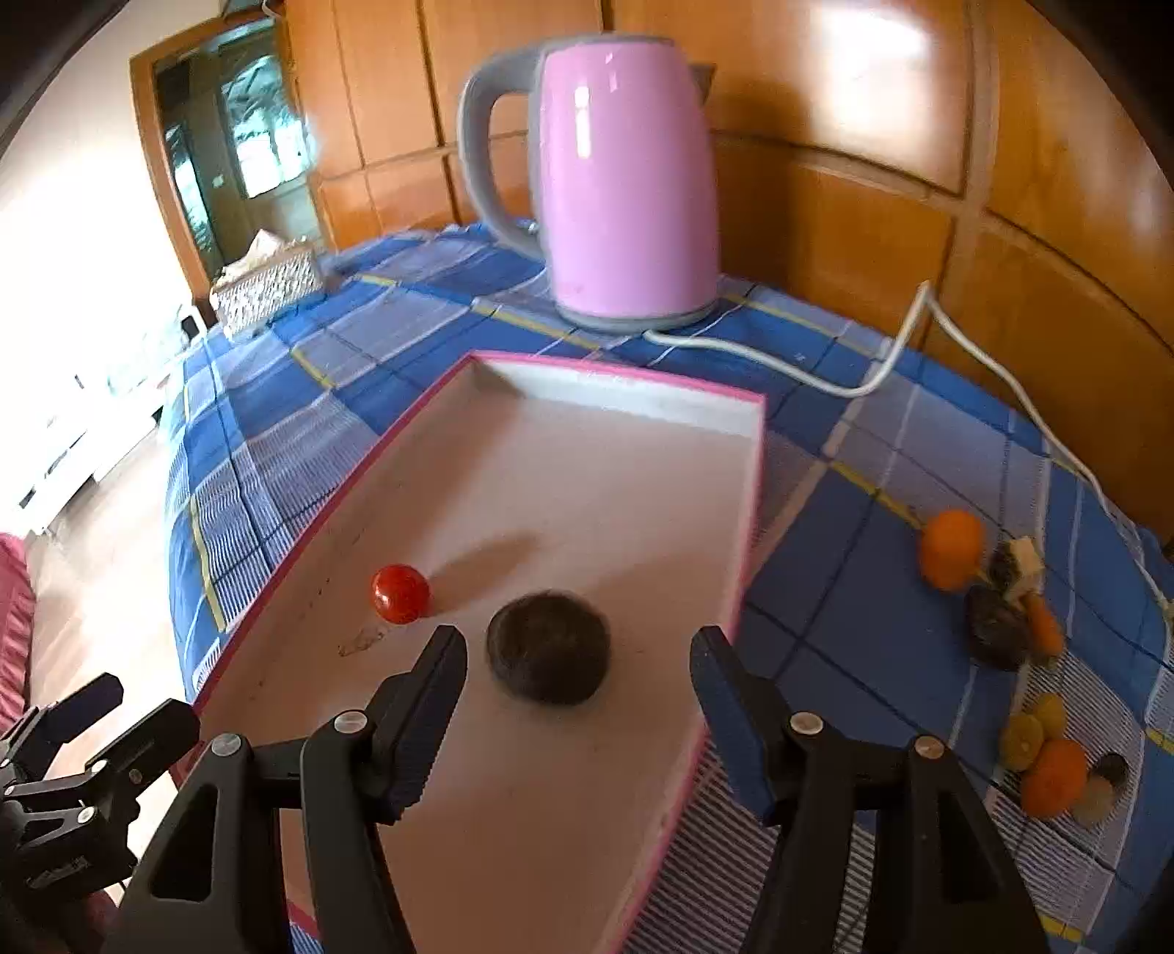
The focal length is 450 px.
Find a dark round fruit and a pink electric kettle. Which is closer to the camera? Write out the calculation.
Dark round fruit: pixel (549, 656), depth ~ 14.7 cm
Pink electric kettle: pixel (627, 182), depth ~ 24.5 cm
Compare the depths: 14.7 < 24.5
Answer: dark round fruit
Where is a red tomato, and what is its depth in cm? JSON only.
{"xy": [401, 593], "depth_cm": 17.2}
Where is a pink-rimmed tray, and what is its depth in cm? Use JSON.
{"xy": [646, 390], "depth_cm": 24.7}
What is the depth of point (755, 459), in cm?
19.7
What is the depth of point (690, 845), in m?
0.12
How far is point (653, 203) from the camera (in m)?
0.26
